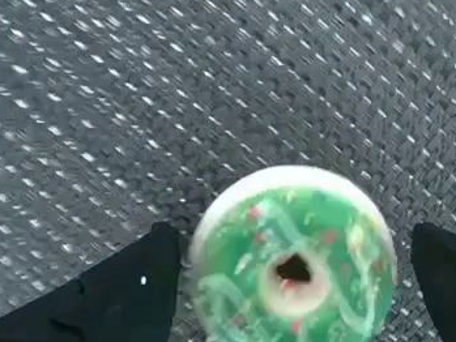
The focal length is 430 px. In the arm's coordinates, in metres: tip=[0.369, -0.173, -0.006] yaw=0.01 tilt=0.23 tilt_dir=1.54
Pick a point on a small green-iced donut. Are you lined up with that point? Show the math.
Small green-iced donut: pixel (294, 274)
Going straight down, the gripper lands at: (297, 240)
Gap right in the picture ≈ -0.002 m
Gap up in the picture ≈ -0.003 m
Picture right, in the arm's axes = (cos(yaw), sin(yaw)) = (cos(0.01), sin(0.01)) = (1.000, 0.010)
Picture up, in the arm's axes = (-sin(yaw), cos(yaw)) = (-0.010, 1.000)
Move = gap right × picture right + gap up × picture up = -0.002 × (1.000, 0.010) + (-0.003) × (-0.010, 1.000) = (-0.002, -0.003) m
Target = tip + move = (0.369, -0.173) + (-0.002, -0.003) = (0.367, -0.176) m
Length of the move = √((-0.002)² + (-0.003)²) = 0.004 m
Lined up (within 0.02 m)? 0.004 < 0.02, so yes
